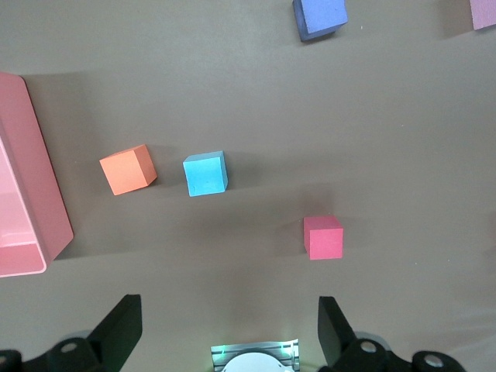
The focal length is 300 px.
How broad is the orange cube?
3.2 inches
